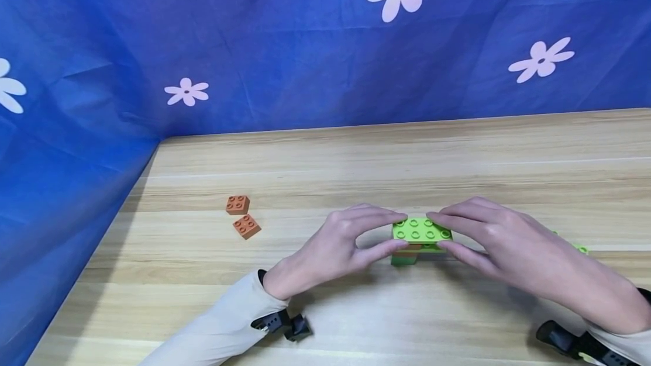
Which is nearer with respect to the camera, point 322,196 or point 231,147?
point 322,196

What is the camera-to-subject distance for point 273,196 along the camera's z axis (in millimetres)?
495

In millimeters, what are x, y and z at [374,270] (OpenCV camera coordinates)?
(70, 138, 391)

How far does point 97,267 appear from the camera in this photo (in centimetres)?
44.9

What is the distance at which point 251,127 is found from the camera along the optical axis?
59.7 centimetres

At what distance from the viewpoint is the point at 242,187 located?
513 millimetres

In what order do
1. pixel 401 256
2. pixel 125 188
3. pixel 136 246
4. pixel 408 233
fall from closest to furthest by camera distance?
pixel 408 233 < pixel 401 256 < pixel 136 246 < pixel 125 188

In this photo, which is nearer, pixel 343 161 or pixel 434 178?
pixel 434 178

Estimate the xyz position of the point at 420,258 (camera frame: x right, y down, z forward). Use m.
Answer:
(0.136, 0.120, 0.392)

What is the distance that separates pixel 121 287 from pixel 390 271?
405 millimetres

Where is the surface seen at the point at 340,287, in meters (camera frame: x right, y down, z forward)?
(0.021, 0.162, 0.385)

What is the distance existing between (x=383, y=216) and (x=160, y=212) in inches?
16.15

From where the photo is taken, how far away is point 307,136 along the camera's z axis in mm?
576

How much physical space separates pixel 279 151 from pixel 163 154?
0.844 feet

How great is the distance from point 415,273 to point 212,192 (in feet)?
1.248

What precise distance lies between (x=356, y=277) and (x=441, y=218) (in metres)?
0.159

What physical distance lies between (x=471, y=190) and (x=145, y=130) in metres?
0.647

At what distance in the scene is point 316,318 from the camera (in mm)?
359

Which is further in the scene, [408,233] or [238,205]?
[238,205]

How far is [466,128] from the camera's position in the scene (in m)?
0.540

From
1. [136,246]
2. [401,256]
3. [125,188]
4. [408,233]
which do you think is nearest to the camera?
[408,233]

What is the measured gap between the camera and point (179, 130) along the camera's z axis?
0.610 m

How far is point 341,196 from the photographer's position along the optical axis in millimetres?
477
